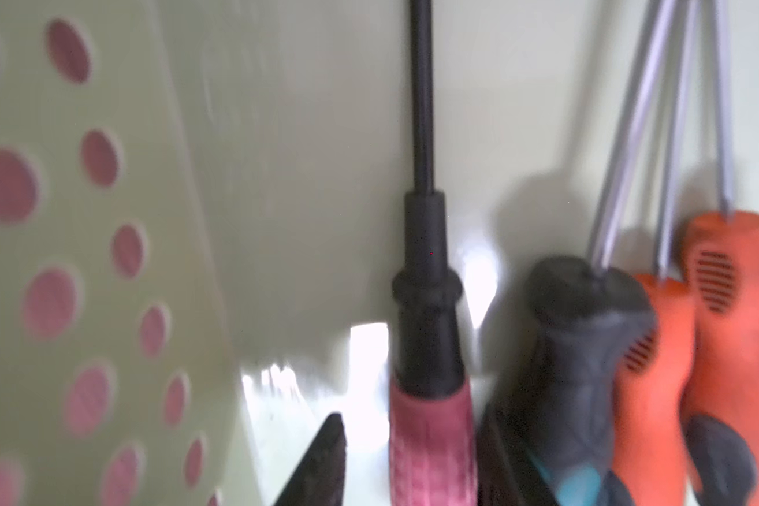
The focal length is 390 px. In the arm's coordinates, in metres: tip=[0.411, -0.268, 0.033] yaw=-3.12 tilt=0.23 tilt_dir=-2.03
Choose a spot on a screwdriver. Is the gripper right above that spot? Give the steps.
Screwdriver: at (431, 453)
Spot straight below the gripper: (419, 419)
Error right in the image ≈ 0.002 m
Error up in the image ≈ 0.000 m
Image right, in the arm's axes = (cos(yaw), sin(yaw)) = (cos(-3.12), sin(-3.12)) = (-1.000, -0.022)
Image up, in the arm's axes = (-sin(yaw), cos(yaw)) = (0.022, -1.000)
Move = error right × image right + error up × image up = 0.002 × (-1.000, -0.022) + 0.000 × (0.022, -1.000) = (-0.002, 0.000) m
Goal = tip + move = (0.411, -0.268) + (-0.002, 0.000) = (0.409, -0.268) m
Distance to move = √((-0.002)² + 0.000²) = 0.002 m
Lined up (within 0.02 m)? 0.002 < 0.02, so yes
